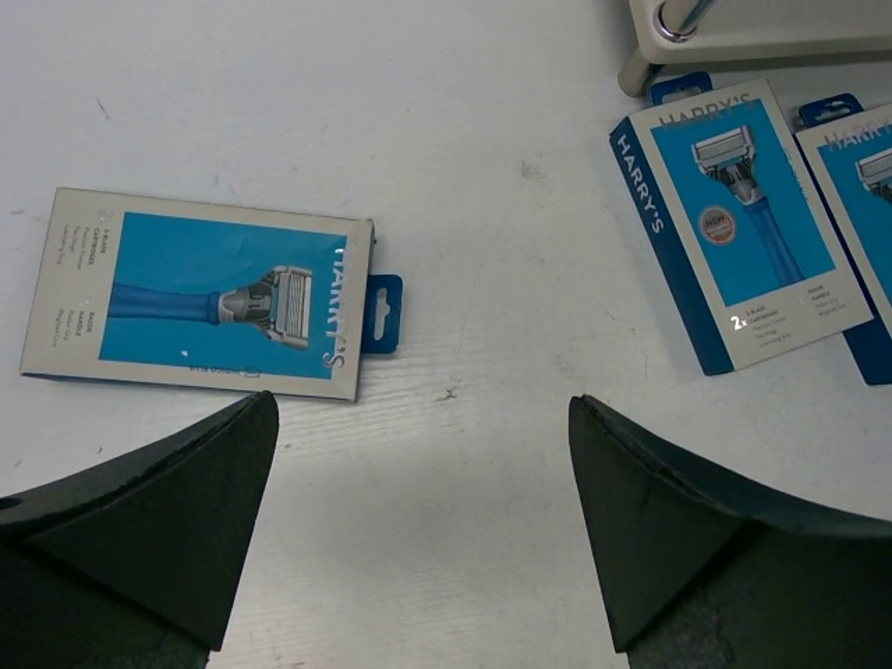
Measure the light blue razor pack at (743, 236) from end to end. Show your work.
Physical size ≈ 20.9 cm
Opposite edges: (678, 78), (790, 349)
Apparent size = √((790 − 678)² + (349 − 78)²) = 293 px
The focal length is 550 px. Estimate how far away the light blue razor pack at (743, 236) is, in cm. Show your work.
Distance = focal length × physical size ÷ apparent size = 550 × 20.9 ÷ 293 = 39.2 cm
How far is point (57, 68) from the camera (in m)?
0.368
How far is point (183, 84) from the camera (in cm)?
37.6
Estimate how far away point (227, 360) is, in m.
0.318
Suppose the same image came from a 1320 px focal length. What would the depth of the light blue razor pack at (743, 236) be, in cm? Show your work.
Distance = focal length × physical size ÷ apparent size = 1320 × 20.9 ÷ 293 = 94.2 cm
